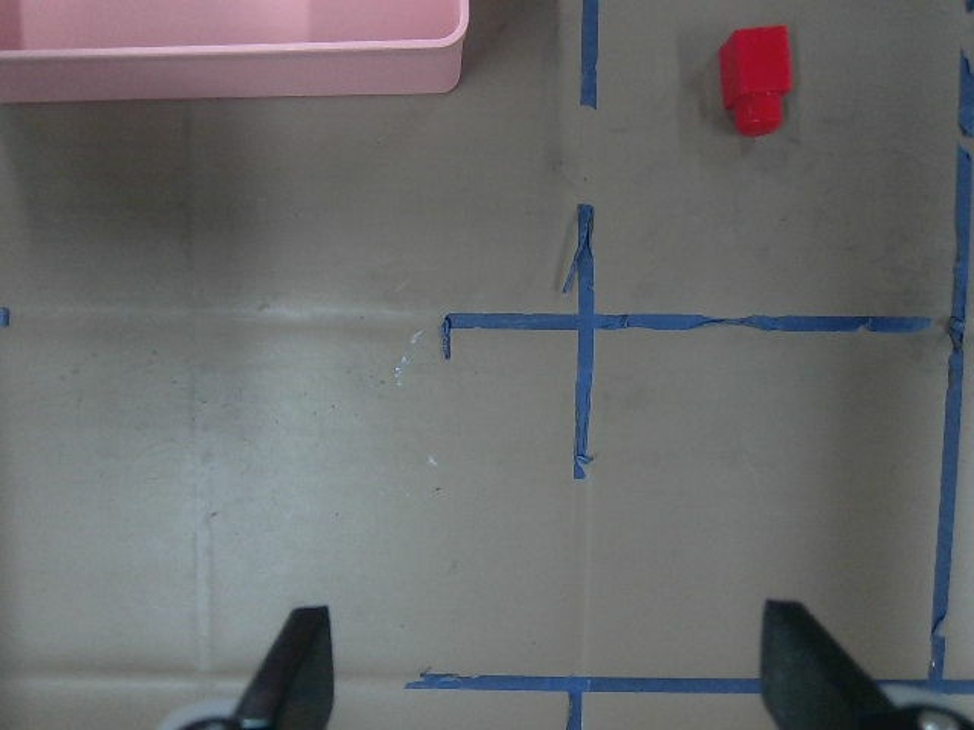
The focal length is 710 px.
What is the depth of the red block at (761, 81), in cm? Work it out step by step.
Real size ~ 4.1 cm
Opposite edges: (720, 84), (791, 79)
Size in pixels = sqrt((791 - 720)**2 + (84 - 79)**2) = 71 px
Depth = focal length * real size / size in pixels = 710 * 4.1 / 71 = 41.0 cm
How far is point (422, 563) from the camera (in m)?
0.465
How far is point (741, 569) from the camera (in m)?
0.464
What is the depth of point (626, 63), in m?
0.436
